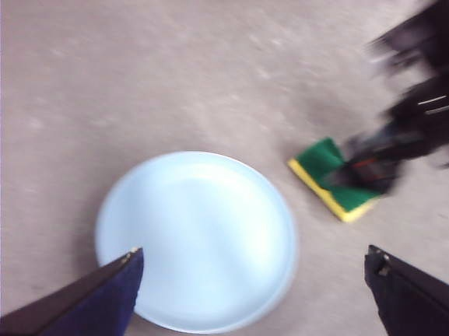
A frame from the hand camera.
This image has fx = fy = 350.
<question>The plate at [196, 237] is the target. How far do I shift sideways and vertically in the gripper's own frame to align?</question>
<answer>In the tool frame, pointing the fingers straight at the plate at [196, 237] calls for a shift of 6.3 cm left and 11.3 cm down.</answer>
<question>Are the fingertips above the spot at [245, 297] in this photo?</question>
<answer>Yes.</answer>
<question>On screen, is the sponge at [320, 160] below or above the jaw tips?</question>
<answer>In the shot, the sponge at [320, 160] is above the jaw tips.</answer>
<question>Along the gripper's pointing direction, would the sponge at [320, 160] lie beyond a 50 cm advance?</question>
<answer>No.</answer>
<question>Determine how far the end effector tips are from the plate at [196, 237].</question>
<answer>25.9 cm in a straight line.</answer>
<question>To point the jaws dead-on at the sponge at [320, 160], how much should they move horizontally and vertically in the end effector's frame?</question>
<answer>Move the gripper 8.2 cm right and 5.3 cm down.</answer>
